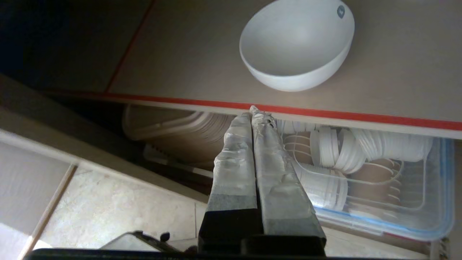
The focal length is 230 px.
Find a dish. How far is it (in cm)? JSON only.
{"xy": [294, 51], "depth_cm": 27.8}
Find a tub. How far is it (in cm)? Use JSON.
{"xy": [438, 202], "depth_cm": 34.3}
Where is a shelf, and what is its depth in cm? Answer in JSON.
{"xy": [202, 61], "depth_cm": 35.8}
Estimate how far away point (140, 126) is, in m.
0.491
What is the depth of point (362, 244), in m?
0.508
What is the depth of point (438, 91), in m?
0.225
